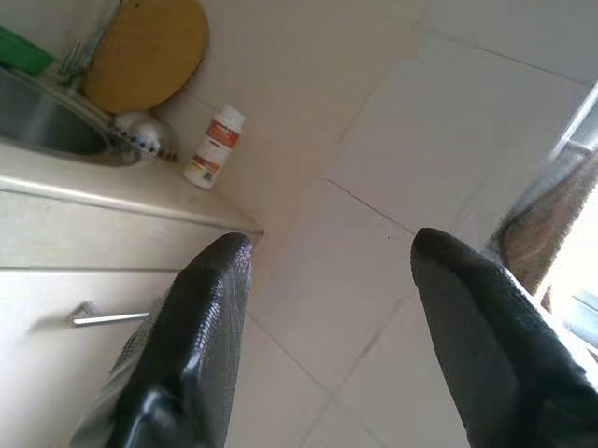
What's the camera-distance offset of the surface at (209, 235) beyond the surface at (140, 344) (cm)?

The surface at (209, 235) is farther by 42.8 cm.

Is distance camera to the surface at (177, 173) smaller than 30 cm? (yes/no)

no

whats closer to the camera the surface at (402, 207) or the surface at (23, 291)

The surface at (23, 291) is in front.

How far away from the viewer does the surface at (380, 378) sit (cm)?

It's roughly 47.8 cm from the lens.

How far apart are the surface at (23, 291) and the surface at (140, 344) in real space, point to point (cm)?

It's about 35.7 cm.

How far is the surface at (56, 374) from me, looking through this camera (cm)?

Roughly 41.9 cm from the viewpoint.

